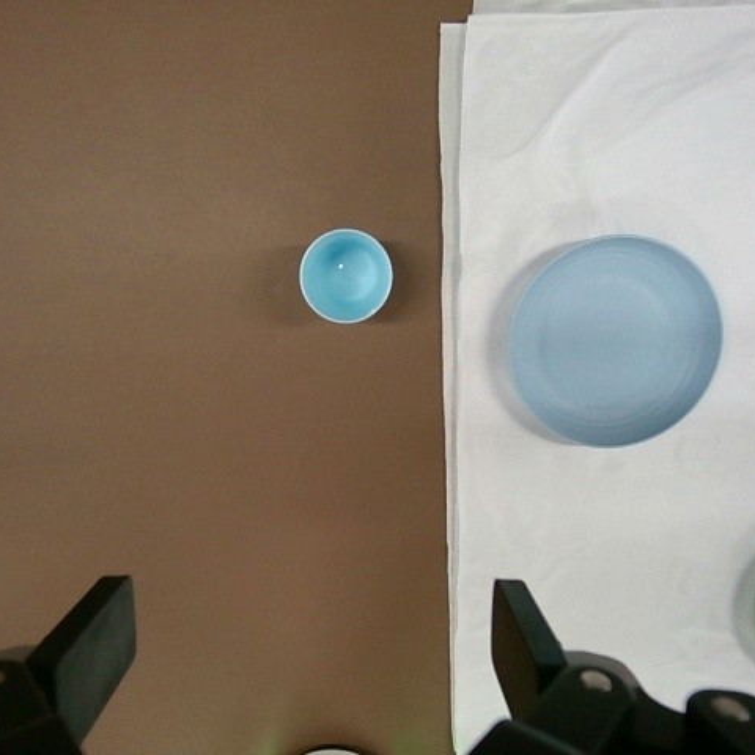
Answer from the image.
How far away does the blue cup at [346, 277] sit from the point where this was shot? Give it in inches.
22.7 inches.
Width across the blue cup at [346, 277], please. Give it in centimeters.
8.3 centimeters.
